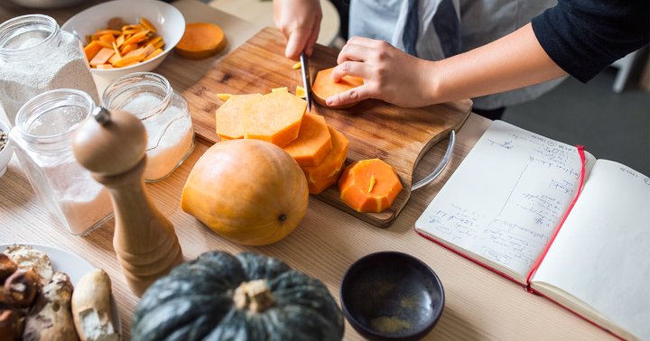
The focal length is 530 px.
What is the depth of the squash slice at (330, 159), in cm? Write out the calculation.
Edges: (341, 132), (311, 183)
True size ≈ 10.2 cm
Size in pixels = √((341 − 311)² + (183 − 132)²) = 59 px
Depth = focal length × true size ÷ size in pixels = 530 × 10.2 ÷ 59 = 91.6 cm
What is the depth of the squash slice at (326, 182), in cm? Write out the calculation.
Edges: (306, 175), (341, 172)
True size ≈ 6.2 cm
Size in pixels = √((341 − 306)² + (175 − 172)²) = 35 px
Depth = focal length × true size ÷ size in pixels = 530 × 6.2 ÷ 35 = 93.9 cm
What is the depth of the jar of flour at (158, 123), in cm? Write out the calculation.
Edges: (124, 75), (177, 168)
True size ≈ 19.2 cm
Size in pixels = √((177 − 124)² + (168 − 75)²) = 107 px
Depth = focal length × true size ÷ size in pixels = 530 × 19.2 ÷ 107 = 95.1 cm
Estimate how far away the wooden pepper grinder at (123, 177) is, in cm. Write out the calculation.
Edges: (95, 109), (164, 275)
True size ≈ 21.8 cm
Size in pixels = √((164 − 95)² + (275 − 109)²) = 180 px
Depth = focal length × true size ÷ size in pixels = 530 × 21.8 ÷ 180 = 64.2 cm
